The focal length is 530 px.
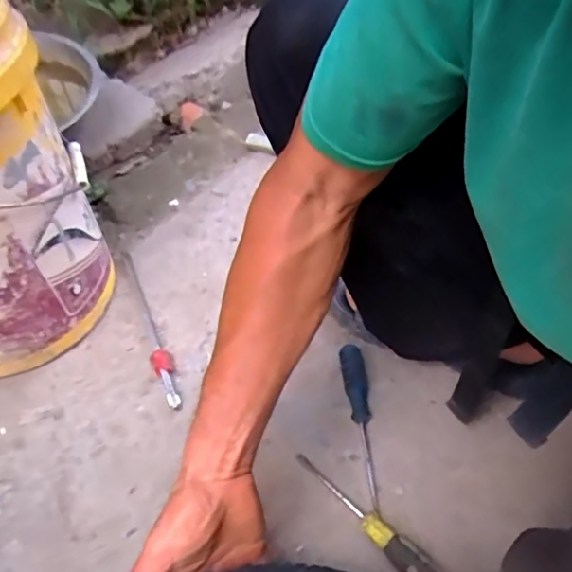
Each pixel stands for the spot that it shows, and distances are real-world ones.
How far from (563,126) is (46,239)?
0.518 metres

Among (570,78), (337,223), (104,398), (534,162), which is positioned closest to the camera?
(570,78)

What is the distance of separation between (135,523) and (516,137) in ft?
1.687

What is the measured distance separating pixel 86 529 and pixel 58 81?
870mm

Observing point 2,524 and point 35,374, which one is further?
point 35,374

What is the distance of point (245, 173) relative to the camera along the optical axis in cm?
86.3

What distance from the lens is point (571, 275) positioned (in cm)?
29.0

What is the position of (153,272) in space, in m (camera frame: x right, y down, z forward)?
(-0.193, -0.020, 0.779)

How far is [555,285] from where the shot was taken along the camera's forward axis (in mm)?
304

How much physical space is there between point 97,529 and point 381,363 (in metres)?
0.376

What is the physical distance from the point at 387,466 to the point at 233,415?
0.247 metres

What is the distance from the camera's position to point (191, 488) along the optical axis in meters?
0.418

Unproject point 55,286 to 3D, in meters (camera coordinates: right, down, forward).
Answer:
(-0.270, 0.001, 0.626)

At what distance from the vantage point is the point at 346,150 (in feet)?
1.102

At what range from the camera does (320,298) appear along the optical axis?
426 millimetres

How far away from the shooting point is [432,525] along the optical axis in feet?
1.809

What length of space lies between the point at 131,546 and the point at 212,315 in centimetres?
29.2

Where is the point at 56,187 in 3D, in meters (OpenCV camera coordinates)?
(-0.252, -0.109, 0.586)

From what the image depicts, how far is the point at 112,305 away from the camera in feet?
2.422

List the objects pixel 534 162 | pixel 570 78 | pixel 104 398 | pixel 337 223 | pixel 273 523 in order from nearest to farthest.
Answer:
pixel 570 78 → pixel 534 162 → pixel 337 223 → pixel 273 523 → pixel 104 398

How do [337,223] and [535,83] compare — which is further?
[337,223]

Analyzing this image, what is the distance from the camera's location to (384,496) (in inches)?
22.39

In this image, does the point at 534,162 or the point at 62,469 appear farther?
the point at 62,469
